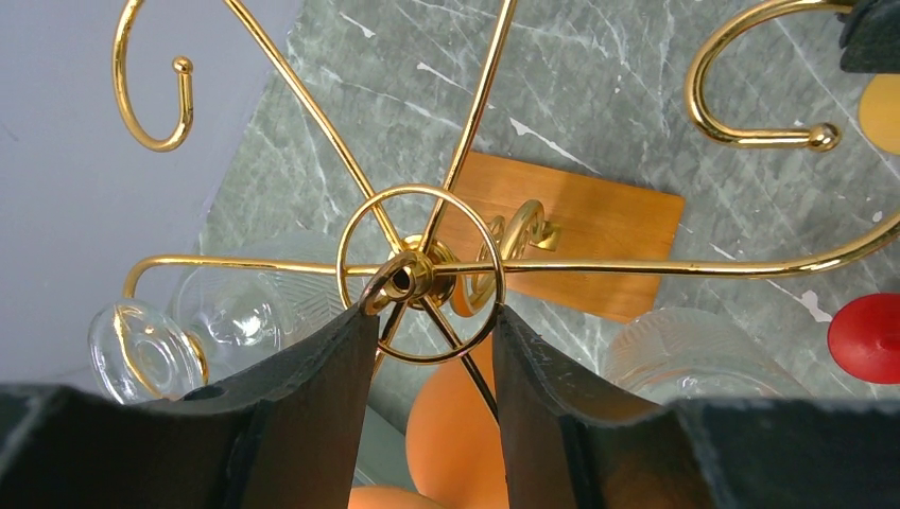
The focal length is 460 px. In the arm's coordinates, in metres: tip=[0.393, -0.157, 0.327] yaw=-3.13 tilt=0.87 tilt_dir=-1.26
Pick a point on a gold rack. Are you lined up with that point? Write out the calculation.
Gold rack: pixel (422, 276)
Spot straight below the gripper: (430, 311)
Error right in the picture ≈ 0.001 m
Error up in the picture ≈ 0.013 m
Picture right, in the arm's axes = (cos(yaw), sin(yaw)) = (cos(-3.13), sin(-3.13)) = (-1.000, -0.012)
Picture up, in the arm's axes = (-sin(yaw), cos(yaw)) = (0.012, -1.000)
Move = error right * picture right + error up * picture up = 0.001 * (-1.000, -0.012) + 0.013 * (0.012, -1.000) = (-0.001, -0.013) m
Target = tip + move = (0.393, -0.157) + (-0.001, -0.013) = (0.392, -0.170) m
Length of the move = sqrt((-0.001)^2 + (-0.013)^2) = 0.013 m
Lined up (within 0.02 m)? 0.013 < 0.02, so yes
